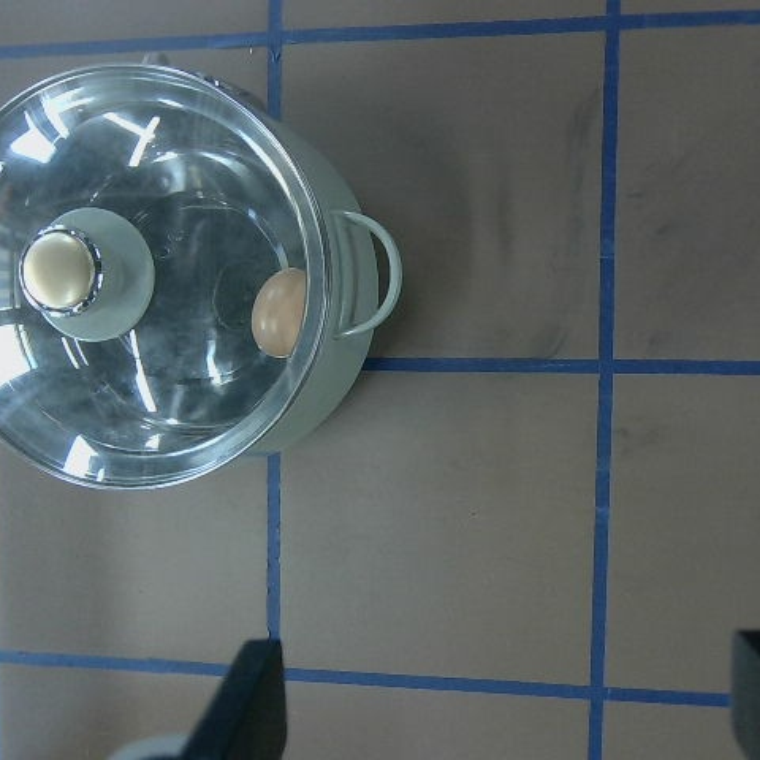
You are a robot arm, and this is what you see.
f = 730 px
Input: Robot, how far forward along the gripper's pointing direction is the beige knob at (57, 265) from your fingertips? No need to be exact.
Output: Approx. 8 inches
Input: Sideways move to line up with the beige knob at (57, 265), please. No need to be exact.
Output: Left by 8 inches
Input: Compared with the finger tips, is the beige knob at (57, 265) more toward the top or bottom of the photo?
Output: Top
